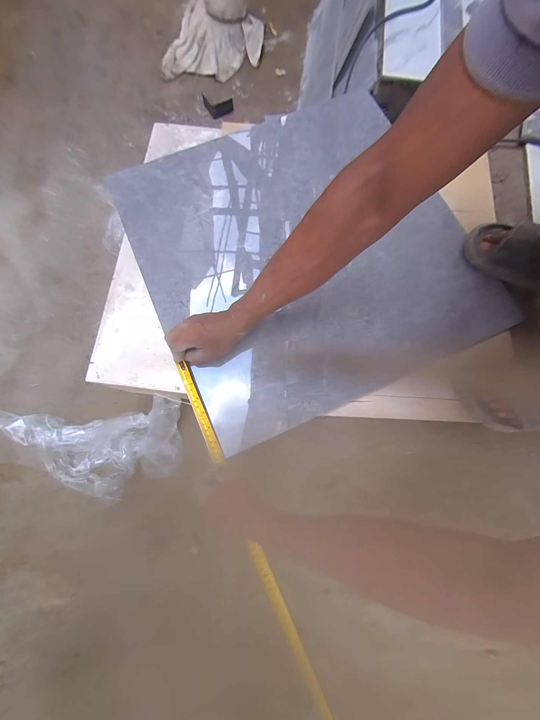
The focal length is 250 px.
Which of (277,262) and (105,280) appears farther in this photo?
(105,280)

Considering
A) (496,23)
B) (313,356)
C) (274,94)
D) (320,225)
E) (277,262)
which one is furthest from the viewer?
(274,94)

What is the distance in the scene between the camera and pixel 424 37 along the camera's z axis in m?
0.61

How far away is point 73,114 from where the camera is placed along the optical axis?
825 millimetres

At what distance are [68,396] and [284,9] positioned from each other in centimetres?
156.9

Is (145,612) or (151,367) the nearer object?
(151,367)

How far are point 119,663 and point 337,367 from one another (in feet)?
2.37

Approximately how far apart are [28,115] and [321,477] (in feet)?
4.62

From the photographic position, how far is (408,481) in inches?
18.83

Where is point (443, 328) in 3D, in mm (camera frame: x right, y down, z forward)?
(307, -55, 461)

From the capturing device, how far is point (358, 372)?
436 mm

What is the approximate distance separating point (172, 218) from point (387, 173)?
0.41 meters

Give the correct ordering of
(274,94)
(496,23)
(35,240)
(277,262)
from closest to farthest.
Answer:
(496,23), (277,262), (35,240), (274,94)

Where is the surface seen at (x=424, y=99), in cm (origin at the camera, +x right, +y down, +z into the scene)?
(12.3, -20.7, 21.0)

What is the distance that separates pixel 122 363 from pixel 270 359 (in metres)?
0.27

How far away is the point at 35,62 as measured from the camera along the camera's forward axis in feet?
2.77

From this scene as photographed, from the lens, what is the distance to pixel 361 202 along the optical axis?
0.26 metres

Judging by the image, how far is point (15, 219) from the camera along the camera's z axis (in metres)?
0.72

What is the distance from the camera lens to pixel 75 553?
1.745 feet

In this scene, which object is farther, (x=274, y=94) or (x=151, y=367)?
(x=274, y=94)

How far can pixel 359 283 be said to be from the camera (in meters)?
0.47

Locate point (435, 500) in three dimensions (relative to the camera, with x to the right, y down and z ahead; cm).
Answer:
(29.5, 25.2, 46.0)

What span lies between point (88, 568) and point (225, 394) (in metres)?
0.52
